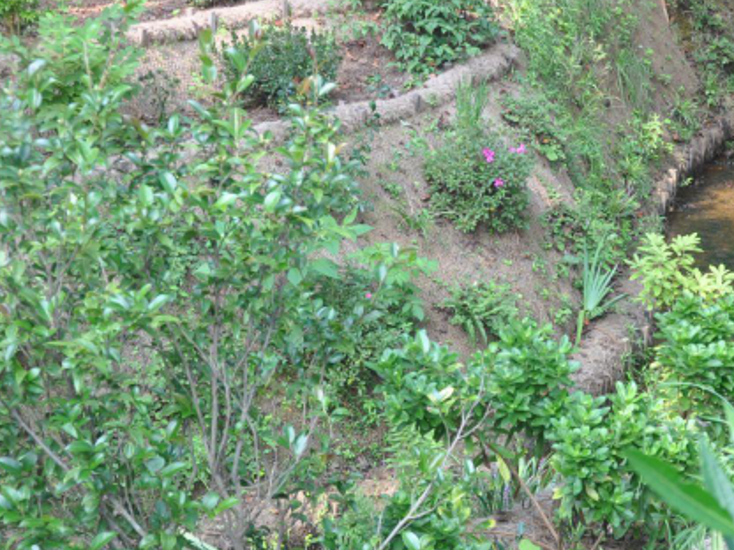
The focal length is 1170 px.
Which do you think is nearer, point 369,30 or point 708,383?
point 708,383

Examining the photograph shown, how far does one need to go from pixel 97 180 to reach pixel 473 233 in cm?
457

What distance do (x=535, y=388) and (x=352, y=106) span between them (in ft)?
13.0

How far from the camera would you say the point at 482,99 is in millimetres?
8306

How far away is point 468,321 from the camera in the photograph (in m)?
7.16

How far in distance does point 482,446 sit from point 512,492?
0.25 metres

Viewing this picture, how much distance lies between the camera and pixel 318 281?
12.8ft

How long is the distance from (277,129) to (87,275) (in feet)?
4.47

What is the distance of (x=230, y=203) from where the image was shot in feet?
10.9

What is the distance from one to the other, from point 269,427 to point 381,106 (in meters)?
4.89

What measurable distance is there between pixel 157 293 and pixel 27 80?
2.79ft

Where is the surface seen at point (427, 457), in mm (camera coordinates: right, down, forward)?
(189, 562, 3563)

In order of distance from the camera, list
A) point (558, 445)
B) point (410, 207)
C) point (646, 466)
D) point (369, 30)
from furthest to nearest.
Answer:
1. point (369, 30)
2. point (410, 207)
3. point (558, 445)
4. point (646, 466)

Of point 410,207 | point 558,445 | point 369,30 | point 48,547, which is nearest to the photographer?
point 48,547

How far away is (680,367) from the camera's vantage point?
16.0 ft

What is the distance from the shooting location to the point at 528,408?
14.3 feet

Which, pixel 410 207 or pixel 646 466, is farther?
pixel 410 207

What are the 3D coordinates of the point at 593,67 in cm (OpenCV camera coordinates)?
(199, -181, 1020)

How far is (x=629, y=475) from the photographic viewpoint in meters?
4.15

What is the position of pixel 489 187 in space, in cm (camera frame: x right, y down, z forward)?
(84, -59, 789)

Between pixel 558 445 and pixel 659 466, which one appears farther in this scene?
pixel 558 445

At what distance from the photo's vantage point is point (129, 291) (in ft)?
11.1

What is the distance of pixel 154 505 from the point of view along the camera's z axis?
10.8ft
